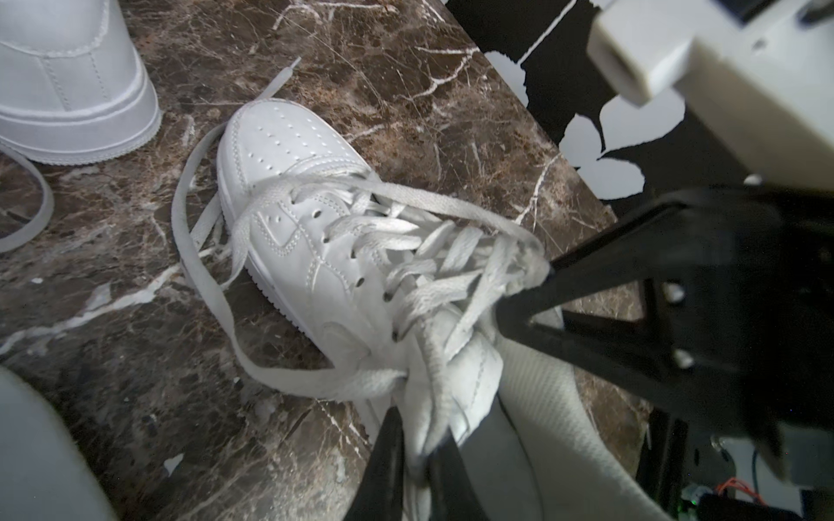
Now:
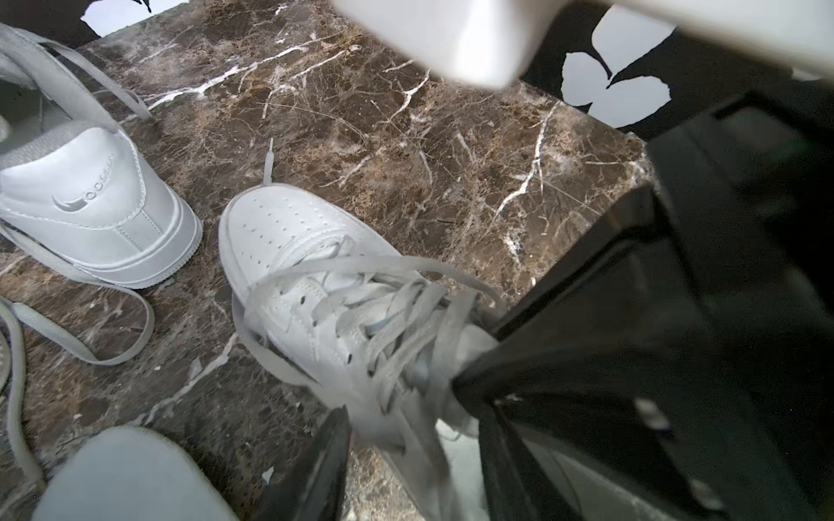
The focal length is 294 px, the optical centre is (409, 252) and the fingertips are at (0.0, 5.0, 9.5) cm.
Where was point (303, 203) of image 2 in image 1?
[327, 132]
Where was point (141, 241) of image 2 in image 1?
[73, 95]
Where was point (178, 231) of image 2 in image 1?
[131, 108]
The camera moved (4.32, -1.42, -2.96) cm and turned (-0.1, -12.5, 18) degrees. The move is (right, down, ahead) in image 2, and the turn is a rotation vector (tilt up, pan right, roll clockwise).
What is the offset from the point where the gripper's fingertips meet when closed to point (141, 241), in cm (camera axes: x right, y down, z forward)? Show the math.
Same point in image 1: (73, 95)
Lens distortion: small, but non-square pixels can throw off triangulation
Depth ≈ 18.9 cm
Right of the camera = (x - centre x) × depth / focal length = (141 - 409) × 18.9 / 294 = -17.2 cm
Down from the camera = (y - centre y) × depth / focal length = (241 - 252) × 18.9 / 294 = -0.7 cm
From the fingertips = (right, down, depth) - fingertips = (-17.2, -0.7, 18.9) - (0.0, 5.0, 9.5) = (-17.2, -5.7, 9.4) cm
Would closing now pinch that exact spot? no
